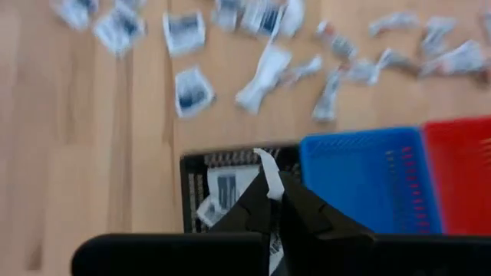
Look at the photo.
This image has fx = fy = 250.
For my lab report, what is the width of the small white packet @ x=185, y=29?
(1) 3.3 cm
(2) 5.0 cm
2
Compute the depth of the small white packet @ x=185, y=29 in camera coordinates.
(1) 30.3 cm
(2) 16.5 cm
1
